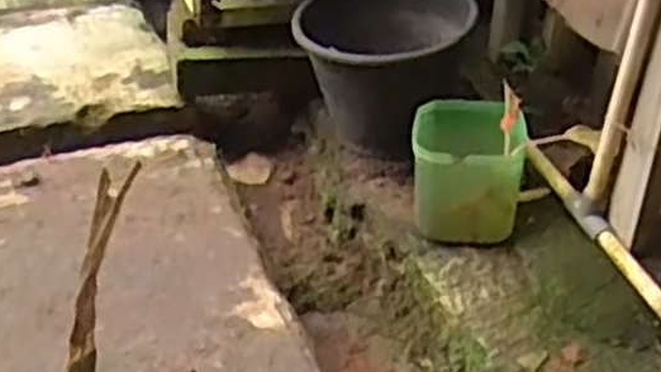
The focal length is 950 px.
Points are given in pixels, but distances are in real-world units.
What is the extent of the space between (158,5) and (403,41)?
0.634 m

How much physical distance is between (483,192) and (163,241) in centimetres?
45.9

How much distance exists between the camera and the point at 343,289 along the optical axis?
1.528 metres

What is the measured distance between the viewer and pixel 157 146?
158.9 cm

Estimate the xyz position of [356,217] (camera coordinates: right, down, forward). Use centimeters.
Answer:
(4.2, 5.0, 153.7)

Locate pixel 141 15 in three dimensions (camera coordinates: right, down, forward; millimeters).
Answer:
(-396, -356, 1996)

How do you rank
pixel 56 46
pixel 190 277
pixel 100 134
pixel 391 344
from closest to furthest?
pixel 190 277 < pixel 391 344 < pixel 100 134 < pixel 56 46

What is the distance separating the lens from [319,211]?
1597mm

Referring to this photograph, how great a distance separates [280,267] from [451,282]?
341 millimetres

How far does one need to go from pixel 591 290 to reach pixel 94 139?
89.0 cm

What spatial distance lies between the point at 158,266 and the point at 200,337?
0.538 ft

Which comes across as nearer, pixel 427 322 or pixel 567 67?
pixel 427 322

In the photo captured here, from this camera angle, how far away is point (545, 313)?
1261 millimetres

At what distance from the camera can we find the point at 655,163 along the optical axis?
1180mm

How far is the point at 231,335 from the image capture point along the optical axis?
1206mm

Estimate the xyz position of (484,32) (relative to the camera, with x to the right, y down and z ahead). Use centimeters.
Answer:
(28.2, -28.2, 175.7)

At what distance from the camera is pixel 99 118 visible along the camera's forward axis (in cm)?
169.3

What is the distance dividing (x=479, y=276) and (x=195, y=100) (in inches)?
25.71

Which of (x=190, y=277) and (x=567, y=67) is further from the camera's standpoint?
(x=567, y=67)

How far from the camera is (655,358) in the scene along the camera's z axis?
3.850ft

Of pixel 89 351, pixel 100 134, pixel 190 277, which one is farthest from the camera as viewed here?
pixel 100 134

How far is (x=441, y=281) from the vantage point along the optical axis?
1.329 meters
